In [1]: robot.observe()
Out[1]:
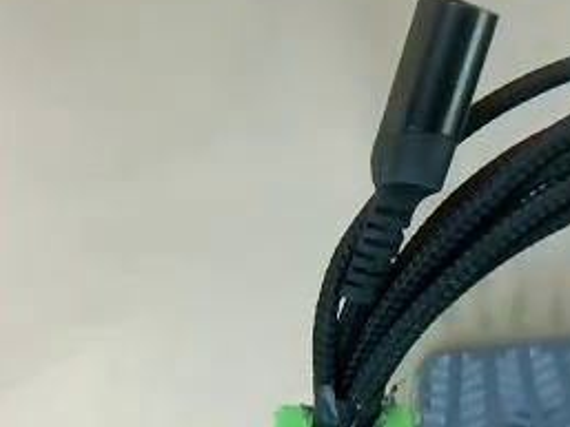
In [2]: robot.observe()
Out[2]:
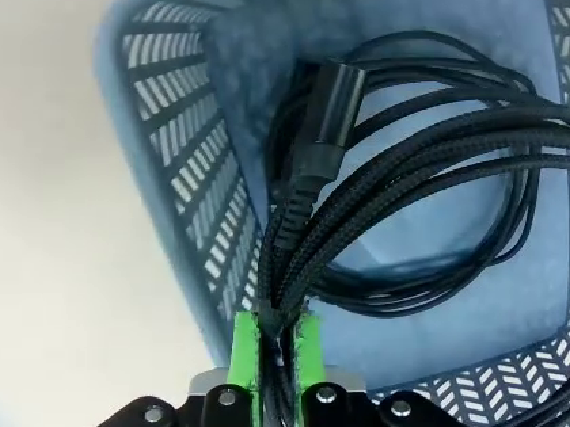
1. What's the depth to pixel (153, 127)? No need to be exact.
0.17 metres.
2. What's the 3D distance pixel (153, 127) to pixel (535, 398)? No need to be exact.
0.29 metres.
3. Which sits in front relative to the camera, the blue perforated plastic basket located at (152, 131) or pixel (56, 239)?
The blue perforated plastic basket located at (152, 131).
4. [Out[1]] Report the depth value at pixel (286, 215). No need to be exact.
0.35 metres.
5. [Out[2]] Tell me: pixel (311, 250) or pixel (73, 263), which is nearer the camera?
Pixel (311, 250).
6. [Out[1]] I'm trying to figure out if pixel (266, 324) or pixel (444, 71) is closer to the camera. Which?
Pixel (444, 71).
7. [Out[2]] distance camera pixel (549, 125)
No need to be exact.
0.13 metres.
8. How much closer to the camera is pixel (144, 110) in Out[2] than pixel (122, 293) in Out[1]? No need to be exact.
0.21 metres.
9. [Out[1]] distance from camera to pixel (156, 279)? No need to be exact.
0.37 metres.
